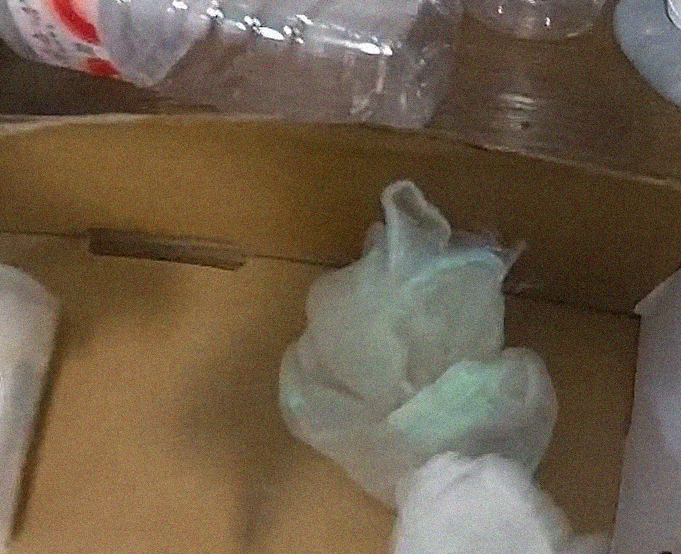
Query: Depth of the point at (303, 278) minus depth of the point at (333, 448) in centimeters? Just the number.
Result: 5.4
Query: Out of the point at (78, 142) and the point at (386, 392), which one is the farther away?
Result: point at (78, 142)
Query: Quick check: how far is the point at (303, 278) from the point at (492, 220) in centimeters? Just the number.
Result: 6.6
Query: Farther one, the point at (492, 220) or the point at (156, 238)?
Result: point at (156, 238)
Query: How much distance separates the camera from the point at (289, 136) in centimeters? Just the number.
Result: 17.2
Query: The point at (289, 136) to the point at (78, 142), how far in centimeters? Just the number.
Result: 5.8
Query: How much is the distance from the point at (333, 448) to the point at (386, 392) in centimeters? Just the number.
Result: 2.1
